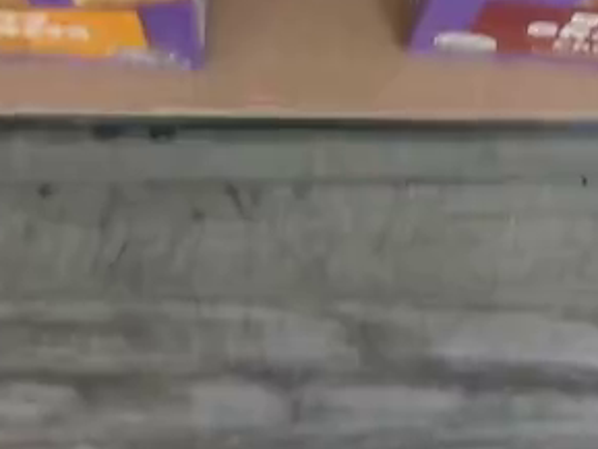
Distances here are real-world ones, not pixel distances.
* **range pixel (286, 216) to pixel (23, 52):** 0.135m
* **farther from viewpoint pixel (596, 65) vs pixel (336, 125):** pixel (336, 125)
* **distance camera to pixel (528, 332):** 0.509m
* **sensor-to-pixel (344, 414) distance:** 0.503m
* **camera-nearest of pixel (23, 52) and pixel (286, 216):** pixel (23, 52)
* **lens-to-pixel (336, 164) distance:** 0.512m
* **estimated 3D distance, pixel (336, 125) to pixel (336, 164):** 0.016m
